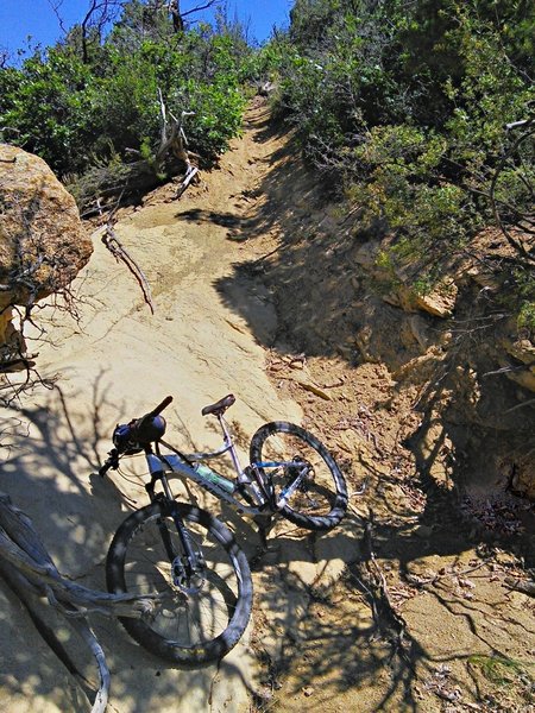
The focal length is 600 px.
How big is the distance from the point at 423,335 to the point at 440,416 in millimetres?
897

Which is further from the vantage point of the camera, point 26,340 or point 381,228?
point 381,228

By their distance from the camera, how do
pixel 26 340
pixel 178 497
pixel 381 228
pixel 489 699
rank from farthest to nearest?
pixel 381 228 > pixel 26 340 > pixel 178 497 > pixel 489 699

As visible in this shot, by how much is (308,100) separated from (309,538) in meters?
7.64

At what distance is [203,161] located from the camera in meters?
10.1

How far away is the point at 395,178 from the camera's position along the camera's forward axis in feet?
17.1

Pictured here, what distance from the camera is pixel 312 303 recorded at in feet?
23.3

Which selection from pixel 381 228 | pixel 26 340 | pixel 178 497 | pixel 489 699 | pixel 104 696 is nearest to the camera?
pixel 104 696

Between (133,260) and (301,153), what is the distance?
413 cm

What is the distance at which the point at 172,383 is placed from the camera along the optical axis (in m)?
5.32

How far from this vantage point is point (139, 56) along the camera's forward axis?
33.4 ft

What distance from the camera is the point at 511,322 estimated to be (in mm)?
5418

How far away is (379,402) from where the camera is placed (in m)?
5.96

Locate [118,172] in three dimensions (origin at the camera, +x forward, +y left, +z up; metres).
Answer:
(9.09, 2.26, 2.78)

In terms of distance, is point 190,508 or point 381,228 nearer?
point 190,508

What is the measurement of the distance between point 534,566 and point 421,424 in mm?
1607

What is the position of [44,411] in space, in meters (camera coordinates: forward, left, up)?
(4.25, 1.57, -0.39)

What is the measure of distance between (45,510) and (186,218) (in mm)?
5845

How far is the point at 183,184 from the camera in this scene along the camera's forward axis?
30.6 feet

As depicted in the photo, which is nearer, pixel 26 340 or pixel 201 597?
pixel 201 597

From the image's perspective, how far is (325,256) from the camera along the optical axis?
762 cm

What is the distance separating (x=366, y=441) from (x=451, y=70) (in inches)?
185

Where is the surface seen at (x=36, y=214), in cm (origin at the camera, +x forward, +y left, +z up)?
(325, 125, 77)
